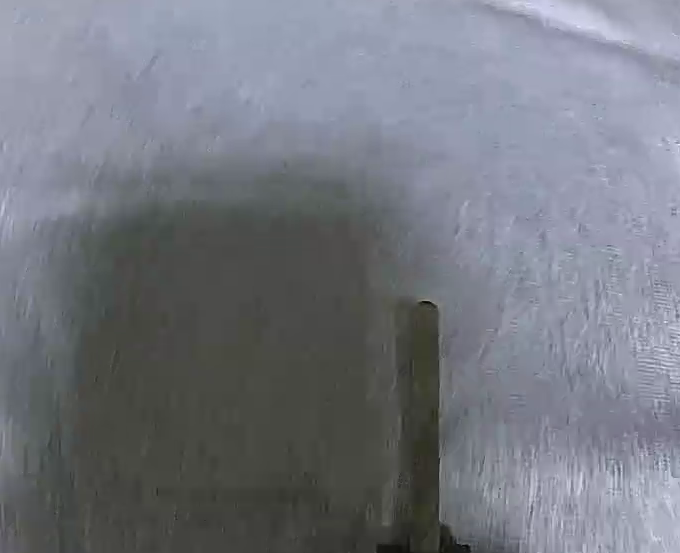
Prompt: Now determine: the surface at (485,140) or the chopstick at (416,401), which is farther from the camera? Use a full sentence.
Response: Comparing the chopstick at (416,401) and the surface at (485,140), the more distant object is the surface at (485,140).

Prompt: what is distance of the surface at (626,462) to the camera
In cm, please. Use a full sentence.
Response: Looking through the camera, the surface at (626,462) is about 14.4 centimetres away.

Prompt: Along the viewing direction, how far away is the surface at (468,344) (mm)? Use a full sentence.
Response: The range from the camera to the surface at (468,344) is 153 millimetres.

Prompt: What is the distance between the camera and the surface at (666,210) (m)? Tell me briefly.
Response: The depth of the surface at (666,210) is 0.185 metres.

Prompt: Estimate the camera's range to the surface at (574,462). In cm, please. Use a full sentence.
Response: The camera is separated from the surface at (574,462) by 14.2 centimetres.

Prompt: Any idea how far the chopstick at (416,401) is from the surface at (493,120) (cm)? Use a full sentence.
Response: The distance of the chopstick at (416,401) from the surface at (493,120) is about 9.7 centimetres.

